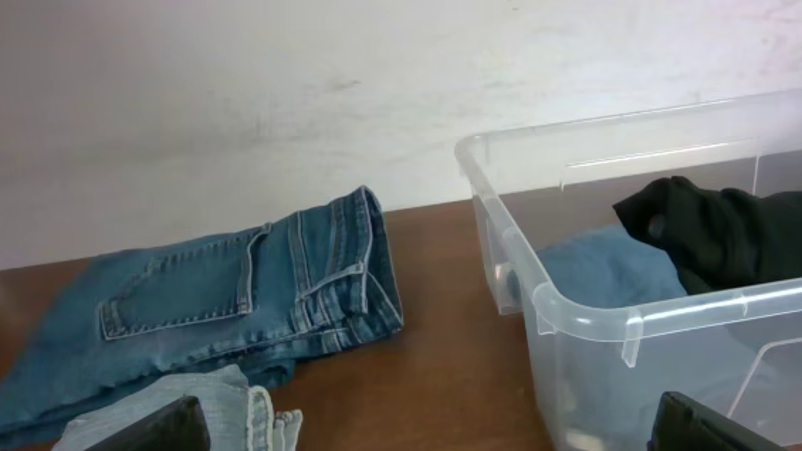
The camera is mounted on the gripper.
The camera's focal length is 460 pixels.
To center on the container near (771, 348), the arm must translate right.
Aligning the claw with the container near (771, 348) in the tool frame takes 14.6 centimetres to the right and 5.0 centimetres down.
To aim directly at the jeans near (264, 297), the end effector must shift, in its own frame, down.
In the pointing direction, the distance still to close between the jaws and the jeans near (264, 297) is 26.3 centimetres.
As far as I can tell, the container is 19.6 centimetres from the camera.
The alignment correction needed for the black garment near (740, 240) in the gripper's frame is 22.8 centimetres to the right and 6.7 centimetres down.
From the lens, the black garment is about 34.0 centimetres away.
